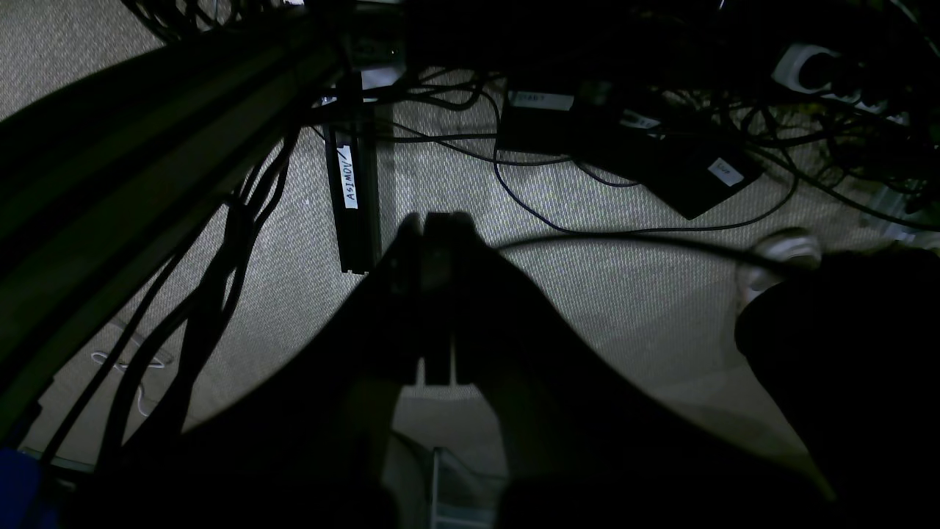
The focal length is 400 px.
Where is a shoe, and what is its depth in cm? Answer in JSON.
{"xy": [783, 253], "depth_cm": 67.7}
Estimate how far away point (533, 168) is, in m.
0.632
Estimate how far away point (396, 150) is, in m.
0.621
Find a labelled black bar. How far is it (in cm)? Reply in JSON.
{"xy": [350, 198], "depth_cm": 61.3}
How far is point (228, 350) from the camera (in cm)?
89.0
